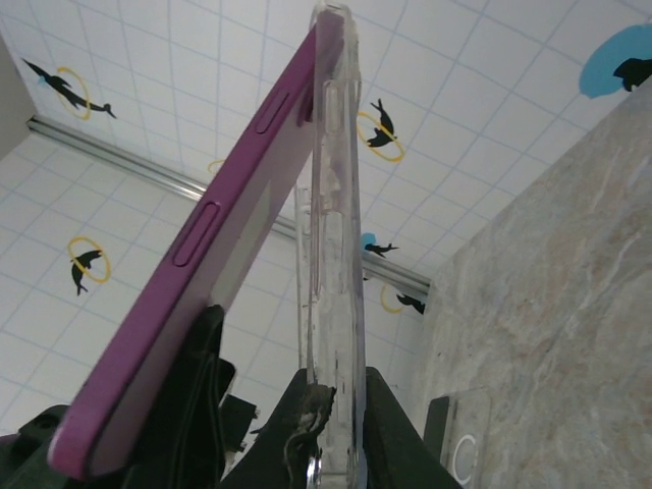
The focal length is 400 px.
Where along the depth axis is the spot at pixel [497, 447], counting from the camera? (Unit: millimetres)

418 millimetres

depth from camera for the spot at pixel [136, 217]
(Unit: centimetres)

84.1 centimetres

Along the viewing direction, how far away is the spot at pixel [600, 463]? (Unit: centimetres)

29.7 centimetres

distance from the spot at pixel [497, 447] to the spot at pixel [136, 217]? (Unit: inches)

30.5 inches

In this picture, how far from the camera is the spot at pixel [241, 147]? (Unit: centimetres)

11.3 centimetres

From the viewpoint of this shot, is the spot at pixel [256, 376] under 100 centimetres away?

Yes

